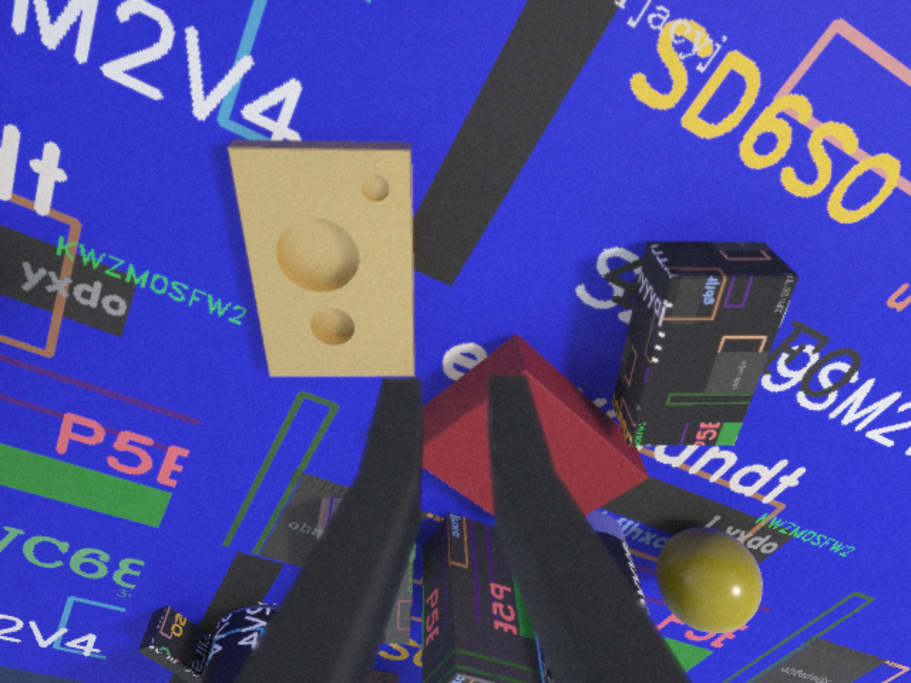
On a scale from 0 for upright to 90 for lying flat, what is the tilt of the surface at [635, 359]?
0°
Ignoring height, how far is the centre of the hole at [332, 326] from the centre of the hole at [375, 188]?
6.7 cm
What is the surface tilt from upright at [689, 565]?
12°
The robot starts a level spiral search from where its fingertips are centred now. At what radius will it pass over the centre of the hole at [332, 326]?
9.0 cm
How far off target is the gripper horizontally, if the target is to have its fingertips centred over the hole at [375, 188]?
2.8 cm
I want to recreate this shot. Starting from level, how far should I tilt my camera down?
55°
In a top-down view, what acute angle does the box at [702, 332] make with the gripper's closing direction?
88°
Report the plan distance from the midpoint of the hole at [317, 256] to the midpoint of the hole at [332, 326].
3.4 cm
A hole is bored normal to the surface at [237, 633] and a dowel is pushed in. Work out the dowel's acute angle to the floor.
0°
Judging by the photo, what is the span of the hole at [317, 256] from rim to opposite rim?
3.3 cm
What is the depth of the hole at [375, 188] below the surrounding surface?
0.3 cm
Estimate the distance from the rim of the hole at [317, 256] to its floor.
0.8 cm
